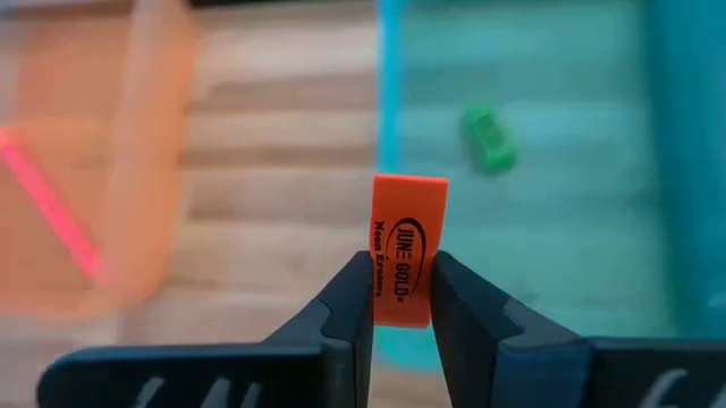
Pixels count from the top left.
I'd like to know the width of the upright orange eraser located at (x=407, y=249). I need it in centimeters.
I'd put it at 1.8 cm.
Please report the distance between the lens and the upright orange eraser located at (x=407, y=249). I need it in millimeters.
I'd say 97 mm.
